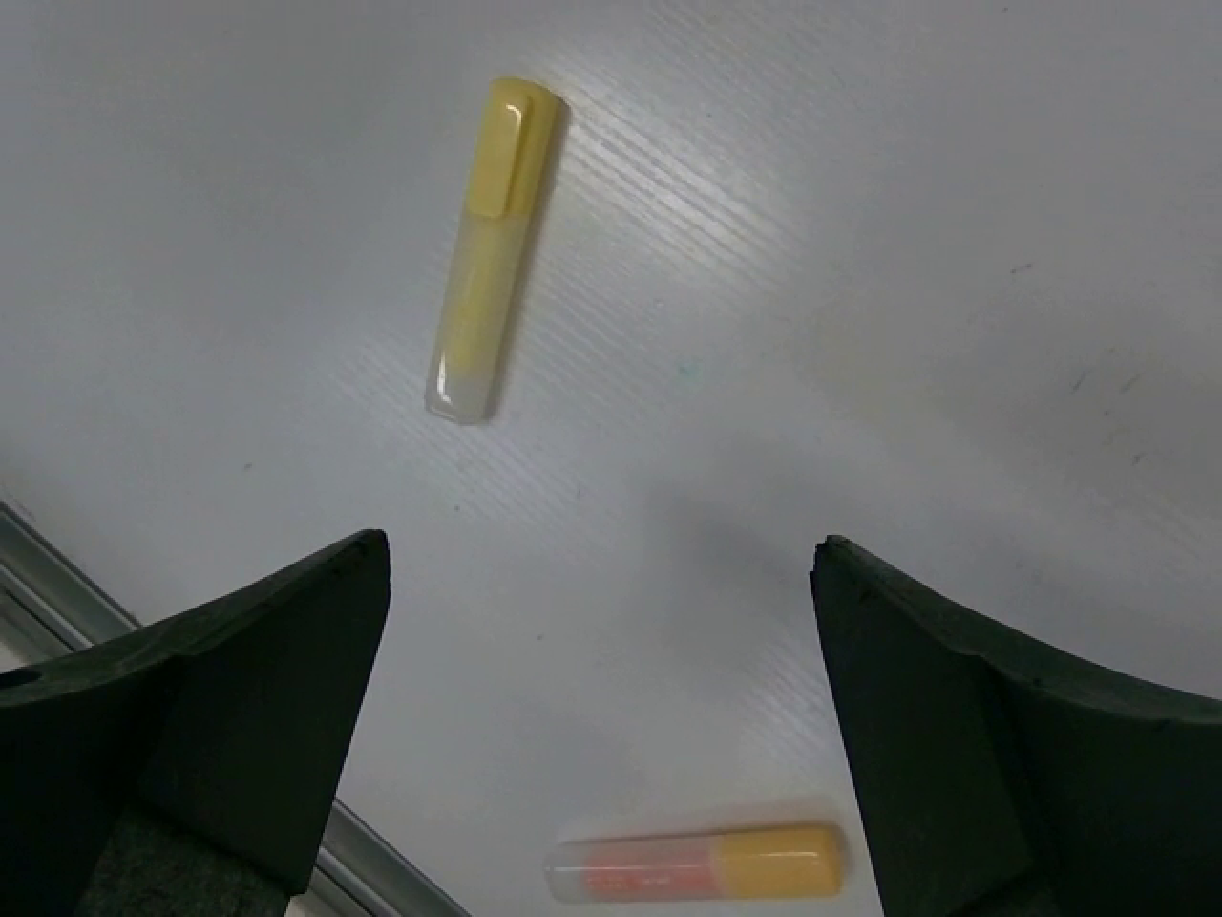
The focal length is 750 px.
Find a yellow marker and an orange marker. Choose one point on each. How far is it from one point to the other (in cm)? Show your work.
Yellow marker: at (493, 249), depth ≈ 25.5 cm
Orange marker: at (697, 864), depth ≈ 27.9 cm
Offset in the image plane ≈ 23.5 cm
Depth offset = 27.9 − 25.5 = 2.4 cm
Distance = √(offset in the image plane² + depth offset²) = √(23.5² + 2.4²) = 23.6 cm
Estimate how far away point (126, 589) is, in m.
0.353
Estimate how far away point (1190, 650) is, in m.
0.230
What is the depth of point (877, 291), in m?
0.235
